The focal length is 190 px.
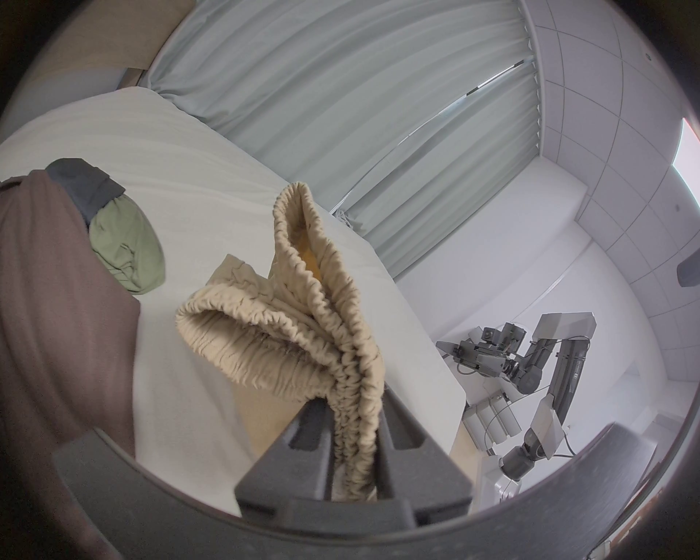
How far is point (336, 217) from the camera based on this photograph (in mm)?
1442

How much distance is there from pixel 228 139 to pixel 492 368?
135.5 centimetres

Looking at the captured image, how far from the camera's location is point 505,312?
6.479ft

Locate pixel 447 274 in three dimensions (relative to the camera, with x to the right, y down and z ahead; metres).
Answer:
(1.130, -0.065, 2.045)

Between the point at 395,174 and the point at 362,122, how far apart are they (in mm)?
476

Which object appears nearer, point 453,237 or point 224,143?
point 224,143

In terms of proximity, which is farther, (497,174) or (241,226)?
(497,174)

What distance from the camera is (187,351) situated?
17.2cm

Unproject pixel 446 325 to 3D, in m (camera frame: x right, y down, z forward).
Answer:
(1.101, 0.515, 1.988)

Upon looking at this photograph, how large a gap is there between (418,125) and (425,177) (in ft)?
1.40

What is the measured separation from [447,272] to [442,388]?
161.3cm

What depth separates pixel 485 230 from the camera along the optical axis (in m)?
1.87

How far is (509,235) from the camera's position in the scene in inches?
66.85

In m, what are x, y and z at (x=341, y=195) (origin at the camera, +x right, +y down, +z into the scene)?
(-0.059, -0.614, 1.309)

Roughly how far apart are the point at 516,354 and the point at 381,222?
4.915ft

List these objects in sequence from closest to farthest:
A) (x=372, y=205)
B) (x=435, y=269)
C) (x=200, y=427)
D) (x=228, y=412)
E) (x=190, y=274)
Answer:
(x=200, y=427) → (x=228, y=412) → (x=190, y=274) → (x=372, y=205) → (x=435, y=269)

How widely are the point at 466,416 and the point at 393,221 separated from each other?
2.41m

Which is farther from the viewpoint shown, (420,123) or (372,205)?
(372,205)

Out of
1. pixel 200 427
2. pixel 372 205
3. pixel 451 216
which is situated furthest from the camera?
pixel 451 216

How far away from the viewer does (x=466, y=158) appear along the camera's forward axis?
4.344ft

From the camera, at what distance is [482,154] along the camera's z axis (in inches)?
52.35

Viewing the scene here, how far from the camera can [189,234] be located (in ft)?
0.87

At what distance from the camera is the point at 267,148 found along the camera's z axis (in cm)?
88.3
